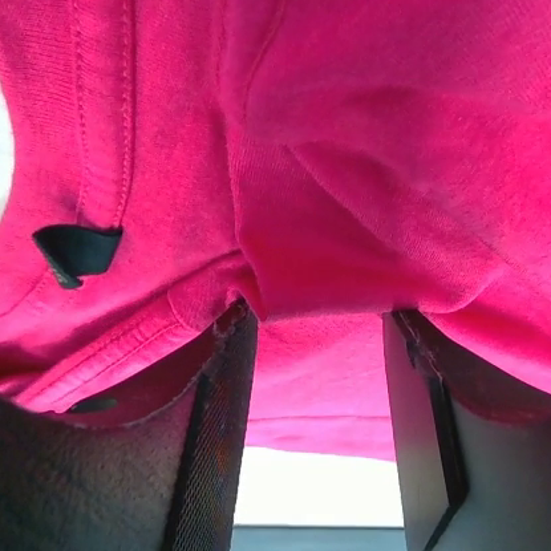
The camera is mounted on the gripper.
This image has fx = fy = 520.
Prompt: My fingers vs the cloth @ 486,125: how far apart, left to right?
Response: About 1.3 in to the right, I think.

